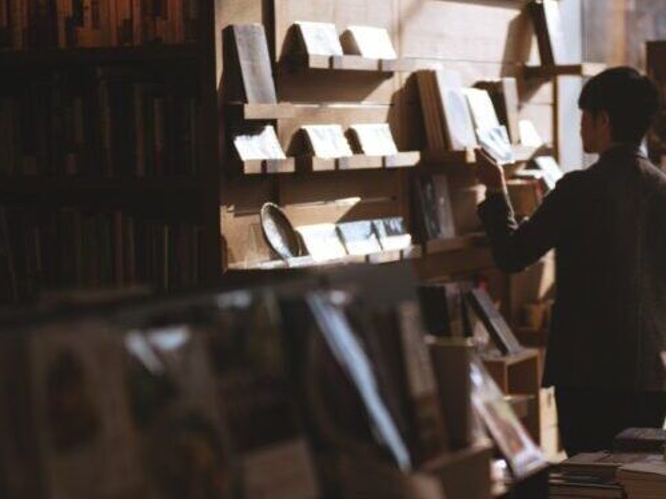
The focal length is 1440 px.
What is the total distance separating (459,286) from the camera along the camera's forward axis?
14.7 feet

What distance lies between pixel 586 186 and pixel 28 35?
2.18 meters

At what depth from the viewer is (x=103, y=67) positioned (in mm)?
5139

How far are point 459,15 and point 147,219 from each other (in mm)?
1773

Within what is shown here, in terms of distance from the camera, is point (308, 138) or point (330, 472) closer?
point (330, 472)

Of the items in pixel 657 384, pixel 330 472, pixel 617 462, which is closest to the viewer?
pixel 330 472

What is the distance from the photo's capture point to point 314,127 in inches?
194

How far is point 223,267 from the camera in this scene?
4.59 meters

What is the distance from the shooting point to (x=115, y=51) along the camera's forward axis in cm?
497

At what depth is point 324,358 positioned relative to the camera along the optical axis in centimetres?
181

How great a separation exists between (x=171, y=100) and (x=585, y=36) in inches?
130

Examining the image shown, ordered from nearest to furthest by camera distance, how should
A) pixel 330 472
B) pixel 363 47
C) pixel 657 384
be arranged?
pixel 330 472 → pixel 657 384 → pixel 363 47

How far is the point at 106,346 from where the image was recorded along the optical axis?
1558mm

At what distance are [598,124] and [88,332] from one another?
3128mm

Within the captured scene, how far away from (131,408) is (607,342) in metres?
2.91

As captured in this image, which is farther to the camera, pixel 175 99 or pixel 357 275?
pixel 175 99

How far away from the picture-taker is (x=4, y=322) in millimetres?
1516

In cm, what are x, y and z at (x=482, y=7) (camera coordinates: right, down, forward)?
(64, -104, 618)

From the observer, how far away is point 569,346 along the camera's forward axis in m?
4.32

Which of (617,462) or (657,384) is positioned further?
(657,384)

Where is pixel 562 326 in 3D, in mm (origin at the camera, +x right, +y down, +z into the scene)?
(699, 234, 4368)

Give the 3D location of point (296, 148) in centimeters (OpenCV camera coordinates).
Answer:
(-12, -34, 488)

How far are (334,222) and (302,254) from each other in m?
0.42
